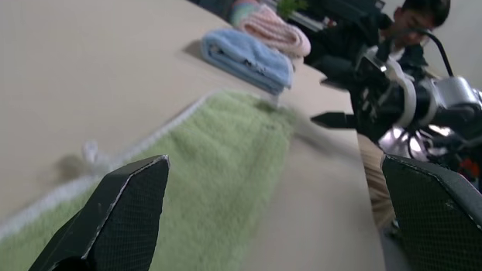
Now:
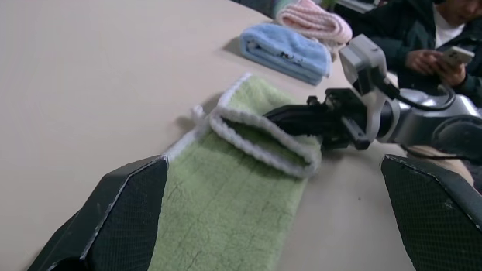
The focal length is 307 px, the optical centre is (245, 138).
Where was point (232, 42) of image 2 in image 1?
[193, 44]
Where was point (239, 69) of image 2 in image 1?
[201, 73]
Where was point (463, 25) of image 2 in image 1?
[402, 51]
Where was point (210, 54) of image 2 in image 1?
[170, 55]
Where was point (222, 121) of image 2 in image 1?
moved
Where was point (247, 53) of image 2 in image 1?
[209, 58]
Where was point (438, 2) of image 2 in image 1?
[382, 28]
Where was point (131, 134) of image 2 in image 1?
[82, 137]
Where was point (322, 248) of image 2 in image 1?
[296, 268]
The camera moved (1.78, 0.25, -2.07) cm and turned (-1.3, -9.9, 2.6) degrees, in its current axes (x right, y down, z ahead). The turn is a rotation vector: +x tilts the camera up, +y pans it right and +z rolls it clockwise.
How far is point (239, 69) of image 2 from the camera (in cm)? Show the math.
Same point in image 1: (201, 73)
Lens distortion: small
With the camera's turn undone = (201, 73) rotated by (1.3, 9.9, -2.6) degrees = (251, 67)
Disparity in x = 251 - 239 = 12 px
Pixels from centre = 251 - 245 = 6 px
Depth = (focal length * move right - pixels from centre * move ahead) / disparity = (307 * 1.78 - 6 * (-2.07)) / 12 = (546.46 - (-12.42)) / 12 = 558.88 / 12 = 46.6 cm
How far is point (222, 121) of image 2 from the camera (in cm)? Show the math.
Same point in image 1: it moved, so can't triangulate
Depth by eye ~ 26.8 cm
